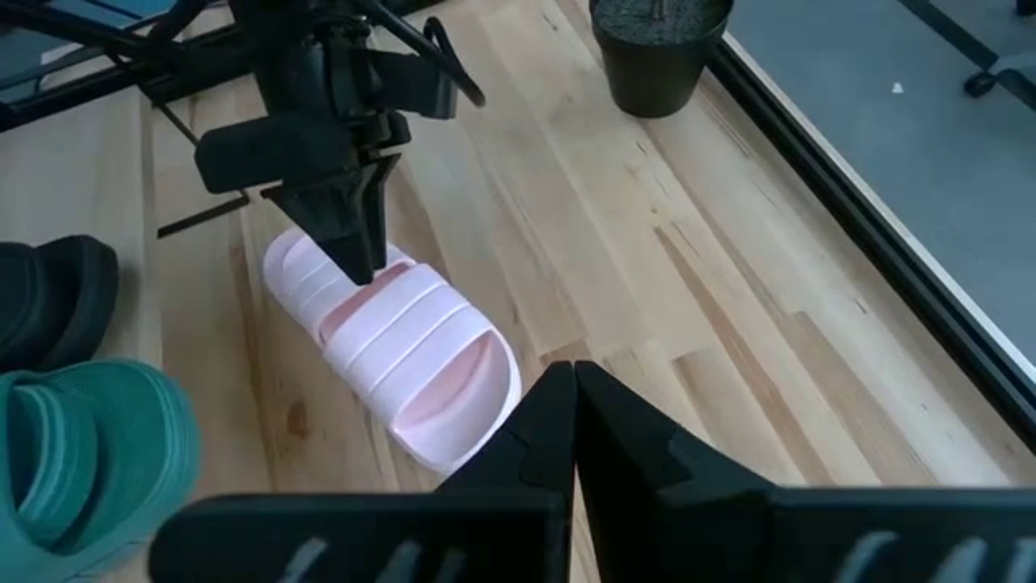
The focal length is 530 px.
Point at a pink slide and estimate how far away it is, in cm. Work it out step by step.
Location: (423, 357)
Edges: (341, 377), (445, 283)
Apparent size = sqrt((445 - 341)^2 + (377 - 283)^2) = 140 px
Actual size ≈ 9.3 cm
Depth = focal length * actual size / apparent size = 530 * 9.3 / 140 = 35.2 cm
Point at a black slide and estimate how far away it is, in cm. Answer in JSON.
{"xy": [59, 289], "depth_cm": 27.0}
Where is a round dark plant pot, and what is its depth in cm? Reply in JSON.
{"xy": [656, 41], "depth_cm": 45.7}
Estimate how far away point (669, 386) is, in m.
0.40
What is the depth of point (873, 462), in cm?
36.1
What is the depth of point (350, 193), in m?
0.28
